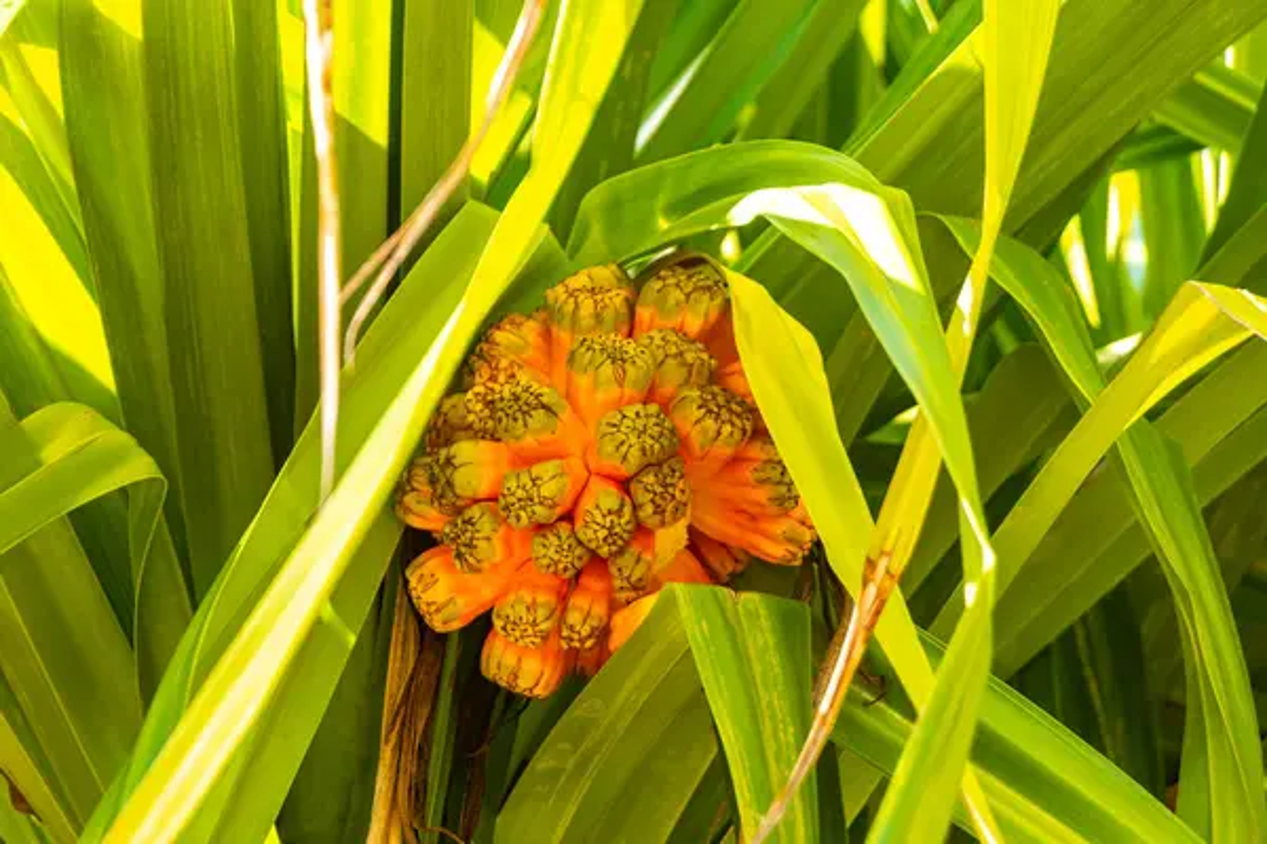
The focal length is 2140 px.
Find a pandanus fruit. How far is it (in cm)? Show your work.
Position in the image: (596, 471)
Endpoints: (444, 631), (727, 294)
Size in the image = √((727 − 444)² + (631 − 294)²) = 440 px
Physical size ≈ 18.0 cm
Depth = focal length × physical size ÷ size in the image = 2140 × 18.0 ÷ 440 = 87.5 cm
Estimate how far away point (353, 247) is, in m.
0.924
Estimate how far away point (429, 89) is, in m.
0.909
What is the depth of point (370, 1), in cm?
90.0
